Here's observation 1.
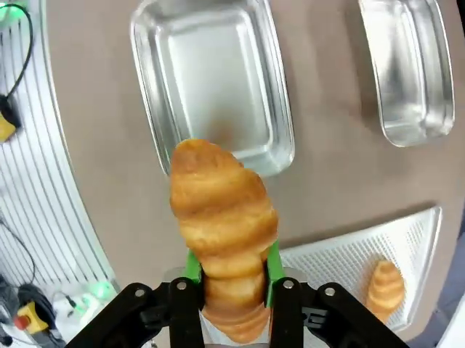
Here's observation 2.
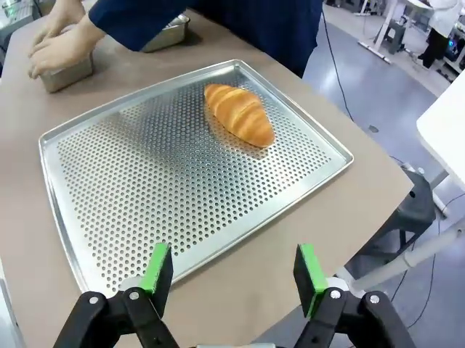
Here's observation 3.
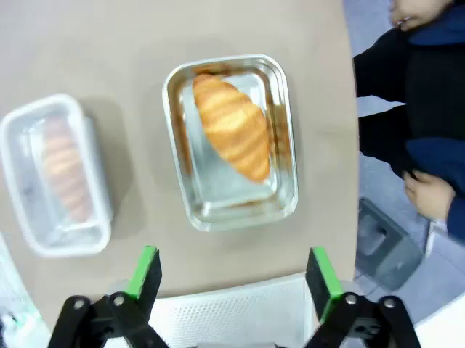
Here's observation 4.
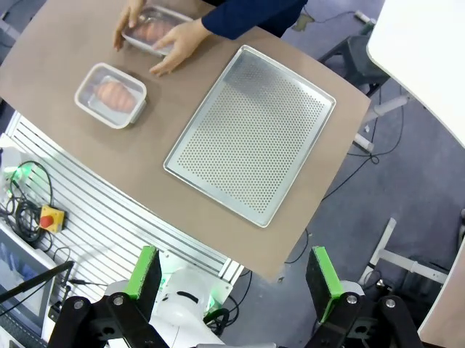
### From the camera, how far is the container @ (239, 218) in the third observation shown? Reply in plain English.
The depth of the container @ (239, 218) in the third observation shown is 31 cm.

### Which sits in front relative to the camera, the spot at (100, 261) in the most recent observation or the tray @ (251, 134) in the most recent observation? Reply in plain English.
For the spot at (100, 261) in the most recent observation versus the tray @ (251, 134) in the most recent observation, closer to the camera is the tray @ (251, 134) in the most recent observation.

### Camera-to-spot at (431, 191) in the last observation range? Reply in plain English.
The distance from the camera to the spot at (431, 191) in the last observation is 163 cm.

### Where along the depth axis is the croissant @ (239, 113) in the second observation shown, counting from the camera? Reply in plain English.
From the look of it, the croissant @ (239, 113) in the second observation shown is 36 cm from the camera.

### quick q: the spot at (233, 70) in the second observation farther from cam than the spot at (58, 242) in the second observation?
yes

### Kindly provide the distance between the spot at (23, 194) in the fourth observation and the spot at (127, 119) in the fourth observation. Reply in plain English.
Measured point to point, the spot at (23, 194) in the fourth observation and the spot at (127, 119) in the fourth observation are 56 cm apart.

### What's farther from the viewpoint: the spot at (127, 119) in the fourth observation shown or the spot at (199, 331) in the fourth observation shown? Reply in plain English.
Between the spot at (127, 119) in the fourth observation shown and the spot at (199, 331) in the fourth observation shown, the one lying at greater depth is the spot at (127, 119) in the fourth observation shown.

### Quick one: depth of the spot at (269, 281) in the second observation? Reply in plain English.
The depth of the spot at (269, 281) in the second observation is 27 cm.

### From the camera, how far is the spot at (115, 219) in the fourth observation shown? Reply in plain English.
The distance between the lens and the spot at (115, 219) in the fourth observation shown is 78 cm.

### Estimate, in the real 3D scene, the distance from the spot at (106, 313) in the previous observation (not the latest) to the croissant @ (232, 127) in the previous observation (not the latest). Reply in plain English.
A string stretched from the spot at (106, 313) in the previous observation (not the latest) to the croissant @ (232, 127) in the previous observation (not the latest) would measure 22 cm.

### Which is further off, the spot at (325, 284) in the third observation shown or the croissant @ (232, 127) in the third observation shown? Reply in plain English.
Ranking the spot at (325, 284) in the third observation shown and the croissant @ (232, 127) in the third observation shown by depth, the farther comes out as the croissant @ (232, 127) in the third observation shown.

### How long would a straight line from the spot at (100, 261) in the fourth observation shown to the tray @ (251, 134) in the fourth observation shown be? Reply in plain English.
A straight line from the spot at (100, 261) in the fourth observation shown to the tray @ (251, 134) in the fourth observation shown would be 63 cm long.

